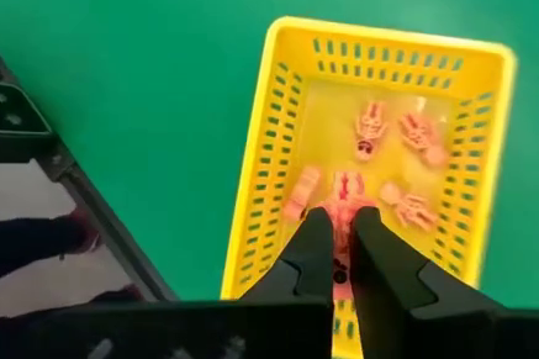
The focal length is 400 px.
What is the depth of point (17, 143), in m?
0.243
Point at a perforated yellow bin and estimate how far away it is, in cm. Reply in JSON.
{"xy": [321, 53], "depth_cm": 20.2}
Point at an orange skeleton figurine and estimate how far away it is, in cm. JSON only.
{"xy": [370, 125], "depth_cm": 22.6}
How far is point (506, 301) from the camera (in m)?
0.217
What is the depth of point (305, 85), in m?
0.233
